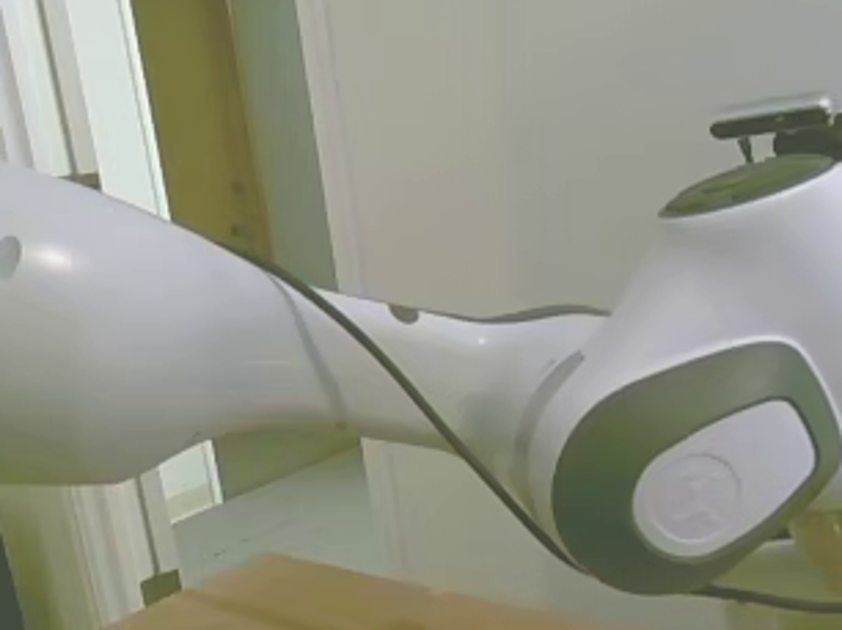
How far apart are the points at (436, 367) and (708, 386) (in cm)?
14.3
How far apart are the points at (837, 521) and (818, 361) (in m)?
0.072
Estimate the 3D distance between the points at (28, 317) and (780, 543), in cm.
34.5
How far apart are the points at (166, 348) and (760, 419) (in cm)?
20.5
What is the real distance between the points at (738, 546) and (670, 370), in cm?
6.8
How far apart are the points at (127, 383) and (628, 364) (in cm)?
17.6
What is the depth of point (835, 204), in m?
0.386
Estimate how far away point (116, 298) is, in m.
0.339
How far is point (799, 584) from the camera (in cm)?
49.0
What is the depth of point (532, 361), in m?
0.456
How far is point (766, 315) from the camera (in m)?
0.390
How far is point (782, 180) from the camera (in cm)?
38.6
